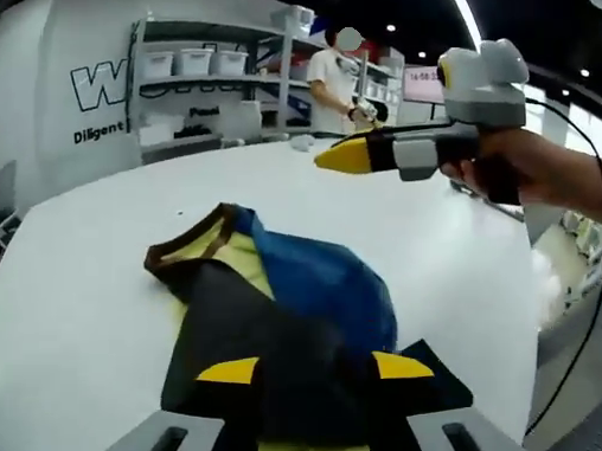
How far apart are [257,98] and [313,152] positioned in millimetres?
2315

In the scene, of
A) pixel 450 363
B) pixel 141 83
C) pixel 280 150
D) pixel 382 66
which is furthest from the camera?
pixel 382 66

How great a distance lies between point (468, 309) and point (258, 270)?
260 millimetres

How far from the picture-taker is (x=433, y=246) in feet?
1.224

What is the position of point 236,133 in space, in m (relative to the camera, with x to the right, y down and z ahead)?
(-0.587, -0.843, 2.130)

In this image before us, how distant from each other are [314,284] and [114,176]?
34.47 inches

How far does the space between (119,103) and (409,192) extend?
2555 millimetres

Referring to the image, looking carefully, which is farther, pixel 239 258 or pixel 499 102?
pixel 239 258

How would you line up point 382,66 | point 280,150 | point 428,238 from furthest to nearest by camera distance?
point 382,66 > point 280,150 > point 428,238

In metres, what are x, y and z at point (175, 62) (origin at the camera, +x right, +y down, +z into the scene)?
(-1.074, -1.417, 1.620)

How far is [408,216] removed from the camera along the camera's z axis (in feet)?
1.574

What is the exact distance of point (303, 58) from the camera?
2902 mm

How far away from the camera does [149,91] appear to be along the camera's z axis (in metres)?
1.917

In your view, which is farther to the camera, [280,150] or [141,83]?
[141,83]

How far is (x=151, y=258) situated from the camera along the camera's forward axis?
256mm

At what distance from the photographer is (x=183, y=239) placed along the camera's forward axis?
30.5 cm

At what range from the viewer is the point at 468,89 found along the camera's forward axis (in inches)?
5.16

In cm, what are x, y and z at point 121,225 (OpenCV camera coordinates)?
(-34.3, -0.8, 39.2)

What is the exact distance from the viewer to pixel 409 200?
0.570 m

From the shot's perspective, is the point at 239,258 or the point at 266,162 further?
the point at 266,162

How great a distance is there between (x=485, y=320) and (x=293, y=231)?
0.302m

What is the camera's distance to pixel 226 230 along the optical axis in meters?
0.343

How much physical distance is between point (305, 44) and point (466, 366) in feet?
10.451
